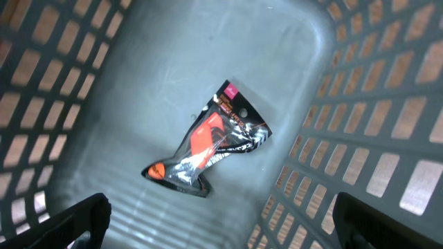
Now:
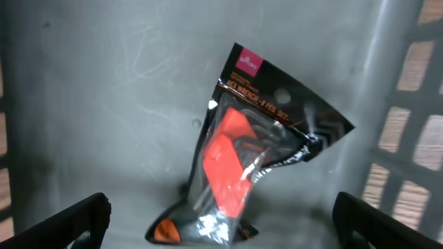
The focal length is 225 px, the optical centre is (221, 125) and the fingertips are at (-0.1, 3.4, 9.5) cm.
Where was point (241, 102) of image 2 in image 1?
[221, 111]
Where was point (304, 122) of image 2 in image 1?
[251, 129]
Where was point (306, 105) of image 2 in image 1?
[255, 121]
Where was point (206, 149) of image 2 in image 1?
[194, 130]
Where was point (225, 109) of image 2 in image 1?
[212, 112]
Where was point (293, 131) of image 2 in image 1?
[244, 133]
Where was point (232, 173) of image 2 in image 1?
[205, 144]
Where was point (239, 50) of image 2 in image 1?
[227, 83]
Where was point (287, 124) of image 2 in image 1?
[243, 128]
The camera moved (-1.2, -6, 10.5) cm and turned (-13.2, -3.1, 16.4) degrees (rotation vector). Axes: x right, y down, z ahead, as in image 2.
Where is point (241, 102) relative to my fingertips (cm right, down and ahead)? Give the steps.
In image 1: (221, 111)
Lens distortion: small
Corrected for the turn = (221, 111) rotated by (13.2, 3.1, -16.4) degrees = (222, 57)
Parallax in y = 57 - 102 = -45 px
Pixels from centre = 57 - 125 = -68 px
Depth = (focal length * move down - pixels from centre * move ahead) / parallax = (225 * (-6) - (-68) * 10.5) / (-45) = (-1350 - (-714)) / (-45) = -636 / (-45) = 14.1 cm
Right of the camera = (x - centre x) * depth / focal length = (241 - 221) * 14.1 / 225 = 1.3 cm
Down from the camera = (y - centre y) * depth / focal length = (102 - 125) * 14.1 / 225 = -1.4 cm
Offset = (right, down, depth) - fingertips = (1.3, -1.4, 14.1) - (-0.1, 3.4, 9.5) = (1.4, -4.8, 4.6) cm
Is that point where the fingertips would close? no
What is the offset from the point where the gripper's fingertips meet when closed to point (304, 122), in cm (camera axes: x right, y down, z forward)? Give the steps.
In image 1: (251, 129)
Lens distortion: small
Corrected for the turn = (251, 129) rotated by (13.2, 3.1, -16.4) degrees = (257, 66)
Parallax in y = 66 - 122 = -56 px
Pixels from centre = 66 - 125 = -59 px
Depth = (focal length * move down - pixels from centre * move ahead) / parallax = (225 * (-6) - (-59) * 10.5) / (-56) = (-1350 - (-619.5)) / (-56) = -730.5 / (-56) = 13.0 cm
Right of the camera = (x - centre x) * depth / focal length = (304 - 221) * 13.0 / 225 = 4.8 cm
Down from the camera = (y - centre y) * depth / focal length = (122 - 125) * 13.0 / 225 = -0.2 cm
Offset = (right, down, depth) - fingertips = (4.8, -0.2, 13.0) - (-0.1, 3.4, 9.5) = (4.9, -3.6, 3.5) cm
Is that point where the fingertips would close? no
